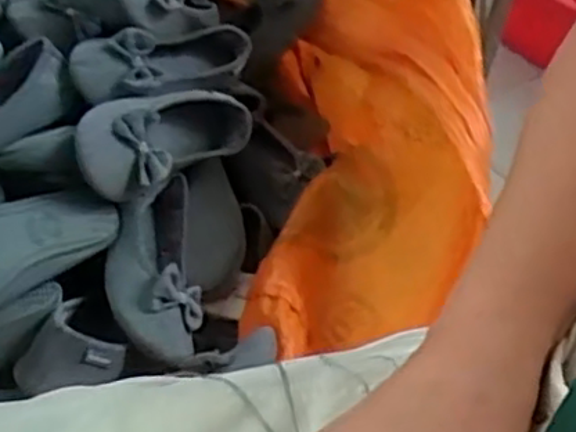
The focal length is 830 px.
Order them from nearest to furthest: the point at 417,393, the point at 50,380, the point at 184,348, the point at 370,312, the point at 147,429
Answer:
the point at 417,393
the point at 147,429
the point at 50,380
the point at 184,348
the point at 370,312

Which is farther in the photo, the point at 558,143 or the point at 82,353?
the point at 82,353

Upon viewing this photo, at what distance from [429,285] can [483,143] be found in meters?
0.181

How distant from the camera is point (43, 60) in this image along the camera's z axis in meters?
0.870

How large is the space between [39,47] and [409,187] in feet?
1.462

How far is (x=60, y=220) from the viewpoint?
0.806 m

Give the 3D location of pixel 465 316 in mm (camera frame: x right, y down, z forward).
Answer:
(64, 36, 306)

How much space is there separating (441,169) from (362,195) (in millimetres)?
89

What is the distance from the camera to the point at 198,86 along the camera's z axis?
3.137 feet

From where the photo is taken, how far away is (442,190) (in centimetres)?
91.9

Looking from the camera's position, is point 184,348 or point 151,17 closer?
point 184,348

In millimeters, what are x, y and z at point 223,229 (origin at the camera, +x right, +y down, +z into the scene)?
(-75, 15, 957)

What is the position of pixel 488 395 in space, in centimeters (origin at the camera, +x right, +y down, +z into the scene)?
(6.6, 6.0, 28.3)

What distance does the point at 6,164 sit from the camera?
821 millimetres

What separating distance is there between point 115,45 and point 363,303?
387mm

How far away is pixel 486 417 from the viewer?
0.919 feet

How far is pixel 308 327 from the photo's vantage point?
2.742 feet

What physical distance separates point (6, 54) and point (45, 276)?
0.259m

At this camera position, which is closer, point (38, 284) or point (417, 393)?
point (417, 393)

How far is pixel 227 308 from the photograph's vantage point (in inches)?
35.89

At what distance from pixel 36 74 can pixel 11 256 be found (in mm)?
211

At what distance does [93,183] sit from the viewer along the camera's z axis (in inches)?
32.10

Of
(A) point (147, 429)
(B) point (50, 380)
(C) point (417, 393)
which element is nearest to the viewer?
(C) point (417, 393)
